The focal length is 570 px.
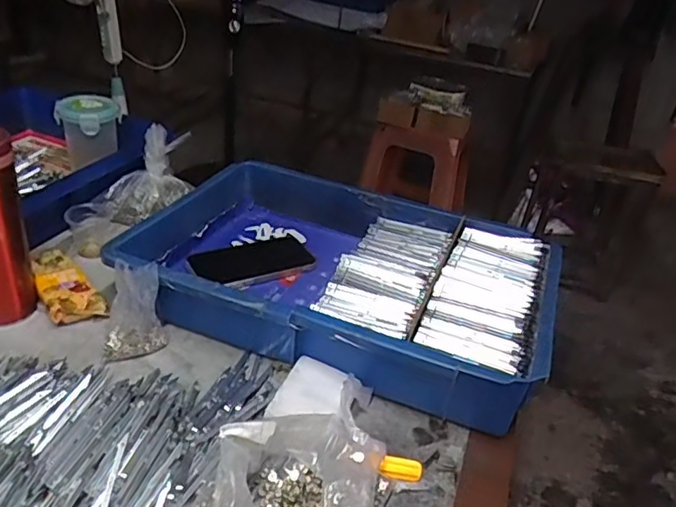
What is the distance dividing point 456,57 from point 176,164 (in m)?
1.256

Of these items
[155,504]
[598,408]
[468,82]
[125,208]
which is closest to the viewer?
[155,504]

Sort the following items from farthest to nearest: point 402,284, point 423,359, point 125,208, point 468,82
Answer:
point 468,82 > point 125,208 > point 402,284 > point 423,359

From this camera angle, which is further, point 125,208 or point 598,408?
point 598,408

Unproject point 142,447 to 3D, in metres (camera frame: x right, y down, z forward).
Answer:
(-0.146, 0.145, 0.423)

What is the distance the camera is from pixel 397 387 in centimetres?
50.1

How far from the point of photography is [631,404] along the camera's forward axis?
4.474 ft

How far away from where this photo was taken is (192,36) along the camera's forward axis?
184.2 centimetres

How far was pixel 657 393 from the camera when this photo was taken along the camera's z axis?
4.536 ft

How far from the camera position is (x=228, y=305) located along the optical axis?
514 millimetres

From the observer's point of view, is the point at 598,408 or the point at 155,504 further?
the point at 598,408

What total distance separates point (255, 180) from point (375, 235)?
0.193m

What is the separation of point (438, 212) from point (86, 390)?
0.424 m

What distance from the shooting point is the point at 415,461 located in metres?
0.450

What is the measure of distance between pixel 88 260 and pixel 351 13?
135.6 centimetres

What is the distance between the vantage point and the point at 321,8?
1.715 m

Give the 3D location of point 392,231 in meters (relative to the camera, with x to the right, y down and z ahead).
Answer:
(0.066, -0.026, 0.687)

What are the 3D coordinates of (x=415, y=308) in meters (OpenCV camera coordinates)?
(0.077, 0.054, 0.563)

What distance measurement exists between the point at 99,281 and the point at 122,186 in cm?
14.6

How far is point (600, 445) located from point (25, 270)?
1.223 meters

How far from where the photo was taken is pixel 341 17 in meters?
1.750

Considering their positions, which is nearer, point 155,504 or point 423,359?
point 155,504

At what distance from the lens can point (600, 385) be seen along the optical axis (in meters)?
1.426
